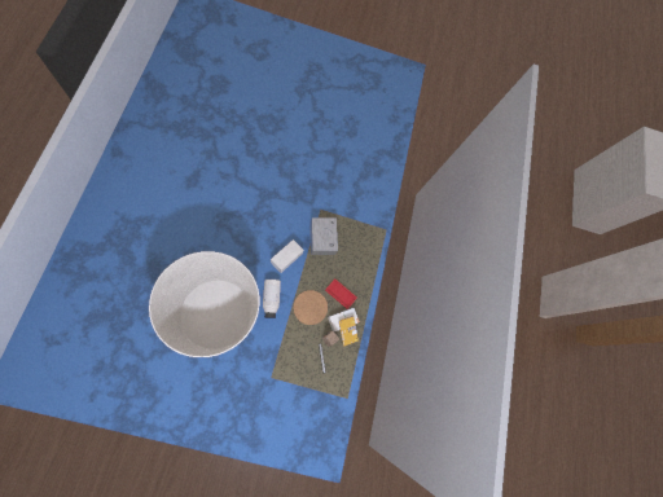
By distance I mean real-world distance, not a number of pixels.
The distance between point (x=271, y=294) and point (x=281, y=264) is 9 centimetres.
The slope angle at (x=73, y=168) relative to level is 90°.
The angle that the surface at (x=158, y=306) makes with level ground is 84°.
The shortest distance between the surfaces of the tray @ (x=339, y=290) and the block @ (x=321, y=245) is 7 centimetres.
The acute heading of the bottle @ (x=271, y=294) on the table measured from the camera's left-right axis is 88°.
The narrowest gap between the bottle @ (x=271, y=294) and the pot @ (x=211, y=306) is 3 centimetres.
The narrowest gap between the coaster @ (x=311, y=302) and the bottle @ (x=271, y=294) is 4 centimetres.
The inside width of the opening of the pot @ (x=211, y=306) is 23 centimetres.
